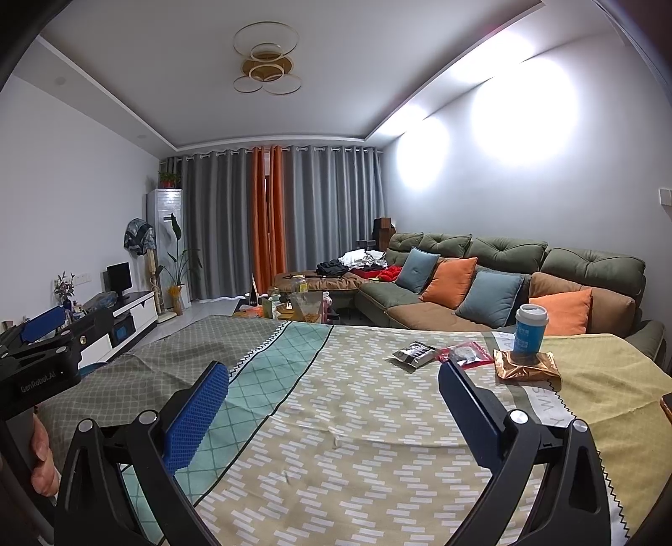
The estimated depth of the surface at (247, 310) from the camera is 1.39 m.
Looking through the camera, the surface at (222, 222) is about 3.40 m away.
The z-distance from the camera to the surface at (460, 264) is 1.68 m.
